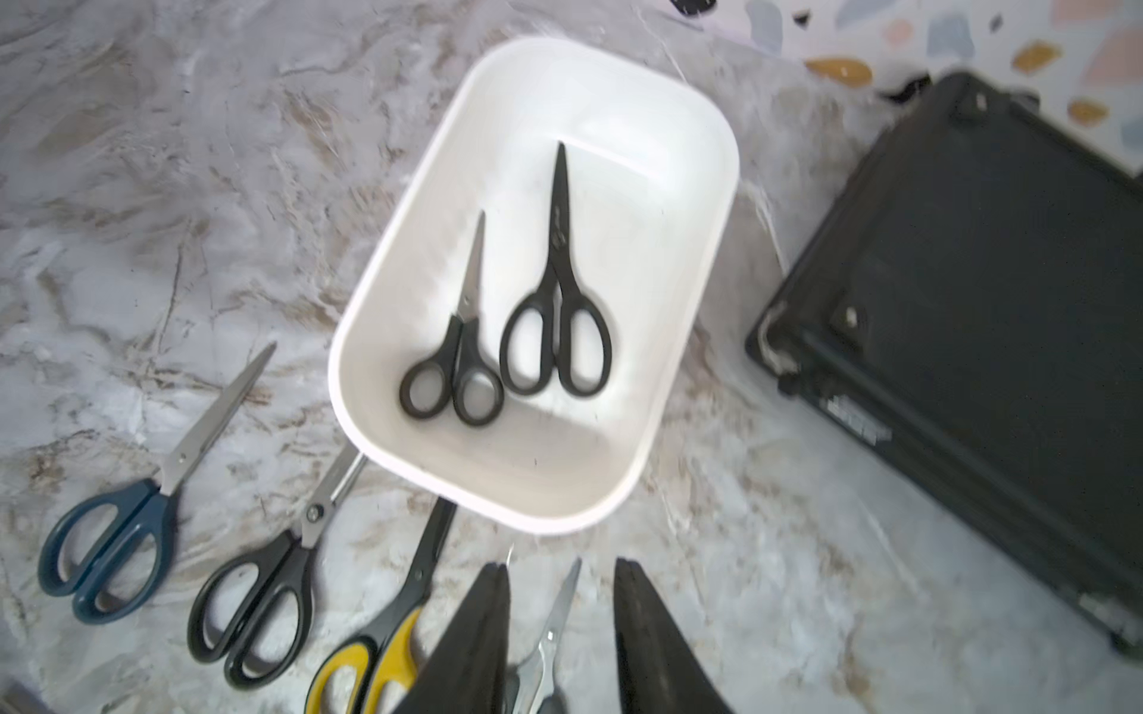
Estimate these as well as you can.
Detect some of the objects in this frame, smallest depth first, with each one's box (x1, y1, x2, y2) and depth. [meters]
1. yellow and black scissors: [305, 497, 456, 714]; 0.225 m
2. black scissors: [503, 558, 582, 714]; 0.232 m
3. black scissors: [187, 444, 367, 690]; 0.234 m
4. blue-handled scissors: [38, 343, 276, 624]; 0.238 m
5. black scissors: [399, 211, 504, 427]; 0.262 m
6. black scissors: [499, 142, 612, 397]; 0.273 m
7. white plastic tray: [329, 38, 739, 533]; 0.295 m

